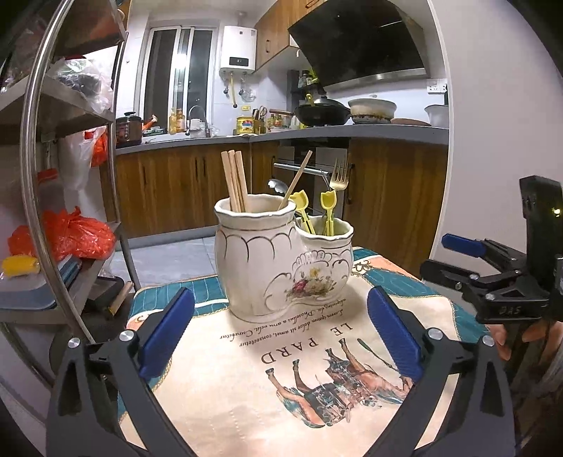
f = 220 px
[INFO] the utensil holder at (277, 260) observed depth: 20.4 centimeters
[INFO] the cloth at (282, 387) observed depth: 15.5 centimeters
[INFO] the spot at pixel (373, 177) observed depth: 64.4 centimeters
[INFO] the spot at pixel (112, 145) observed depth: 58.4 centimeters
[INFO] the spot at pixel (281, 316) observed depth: 24.6 centimeters
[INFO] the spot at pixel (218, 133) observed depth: 190.2 centimeters
